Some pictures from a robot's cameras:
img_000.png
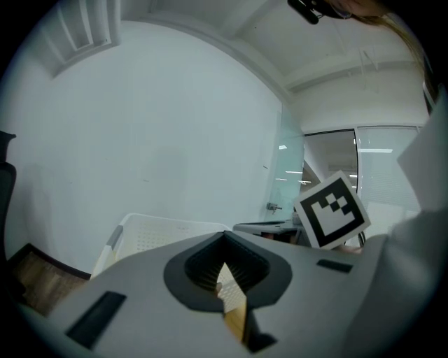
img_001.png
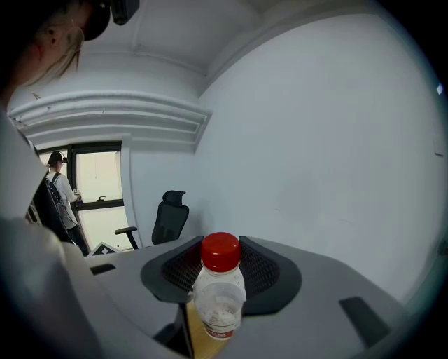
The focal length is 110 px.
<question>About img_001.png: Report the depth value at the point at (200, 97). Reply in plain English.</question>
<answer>The estimated depth of the point at (200, 97) from the camera is 131.9 centimetres.</answer>
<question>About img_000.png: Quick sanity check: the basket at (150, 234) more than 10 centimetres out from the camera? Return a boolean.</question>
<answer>true</answer>
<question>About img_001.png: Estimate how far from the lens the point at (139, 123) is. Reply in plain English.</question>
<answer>Along the camera's viewing axis, the point at (139, 123) is 101.9 centimetres out.</answer>
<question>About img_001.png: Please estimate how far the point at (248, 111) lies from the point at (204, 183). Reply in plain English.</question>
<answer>The distance separating the point at (248, 111) and the point at (204, 183) is roughly 96.9 centimetres.</answer>
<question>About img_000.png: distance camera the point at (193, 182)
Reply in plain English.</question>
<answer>The point at (193, 182) lies at roughly 71.9 centimetres from the camera.</answer>
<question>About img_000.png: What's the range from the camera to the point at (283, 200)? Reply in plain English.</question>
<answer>The point at (283, 200) appears at a camera distance of 122.9 centimetres.</answer>
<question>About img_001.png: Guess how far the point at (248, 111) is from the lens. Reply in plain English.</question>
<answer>The image puts the point at (248, 111) at a depth of 75.6 centimetres.</answer>
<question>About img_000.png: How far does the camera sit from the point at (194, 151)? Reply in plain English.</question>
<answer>Relative to the camera, the point at (194, 151) sits at a depth of 70.1 centimetres.</answer>
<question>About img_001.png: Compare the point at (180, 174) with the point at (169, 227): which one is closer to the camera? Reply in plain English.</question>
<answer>Of the point at (180, 174) and the point at (169, 227), the camera is closer to the point at (169, 227).</answer>
